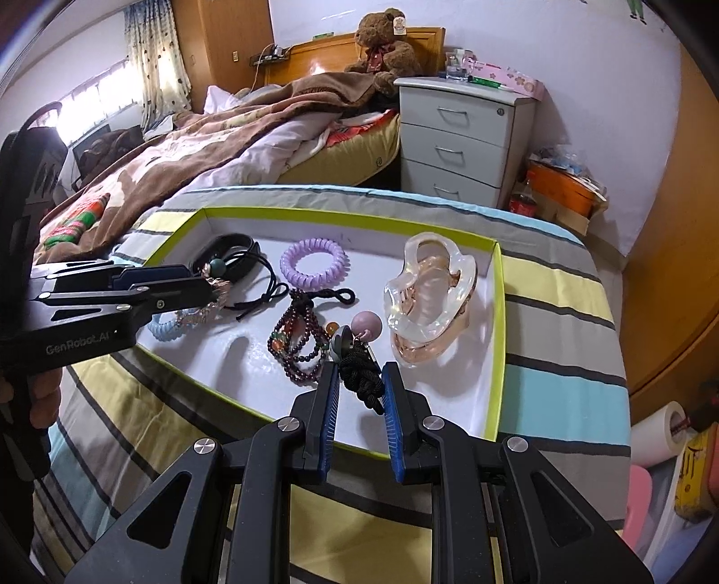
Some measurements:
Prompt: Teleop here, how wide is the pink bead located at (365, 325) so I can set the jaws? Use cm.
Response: It measures about 1.5 centimetres.

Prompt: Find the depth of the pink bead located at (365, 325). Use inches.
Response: I'd estimate 5.0 inches.

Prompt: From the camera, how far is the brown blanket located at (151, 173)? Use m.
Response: Approximately 0.580 metres.

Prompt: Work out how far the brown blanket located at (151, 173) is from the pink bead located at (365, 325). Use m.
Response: Roughly 0.857 metres.

